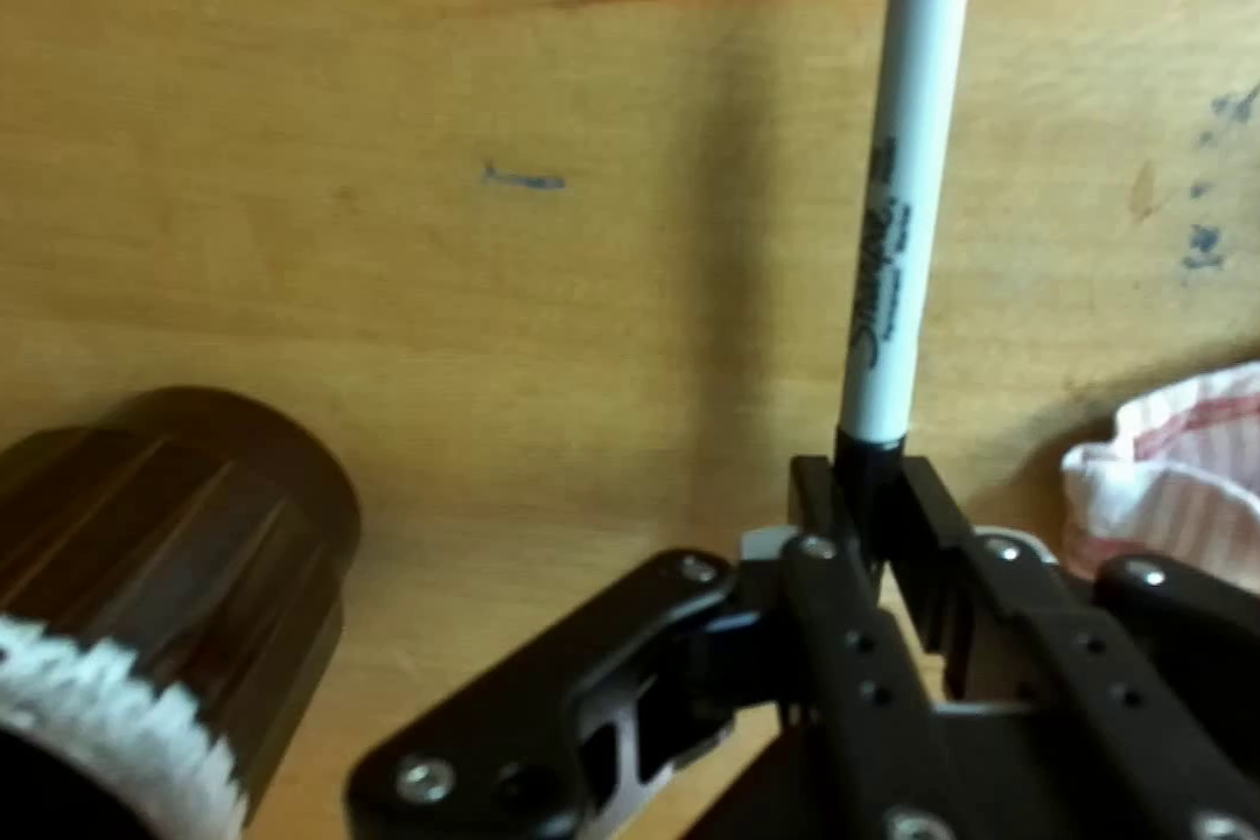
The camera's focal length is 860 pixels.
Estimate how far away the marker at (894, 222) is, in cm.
13.1
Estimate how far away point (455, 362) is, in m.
0.172
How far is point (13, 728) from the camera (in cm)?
10.0
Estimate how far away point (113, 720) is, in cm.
10.7
